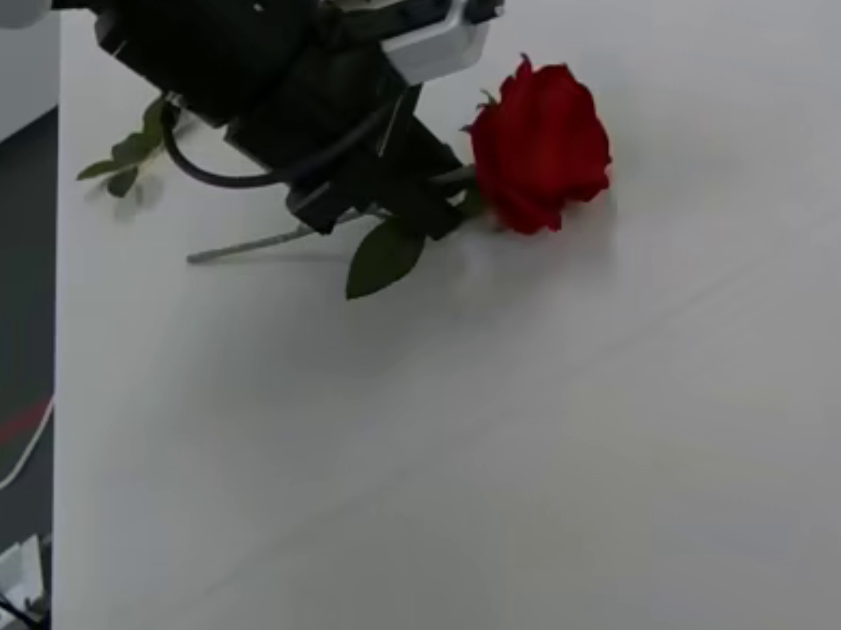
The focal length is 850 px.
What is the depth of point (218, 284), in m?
0.56
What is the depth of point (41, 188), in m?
2.40
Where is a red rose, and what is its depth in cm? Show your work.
Location: (545, 142)
Edges: (482, 193), (592, 100)
Size in pixels = sqrt((592 - 482)^2 + (193 - 100)^2) = 144 px
True size ≈ 7.4 cm
Distance from the camera = focal length * true size / size in pixels = 850 * 7.4 / 144 = 43.7 cm
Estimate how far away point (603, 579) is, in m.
0.34
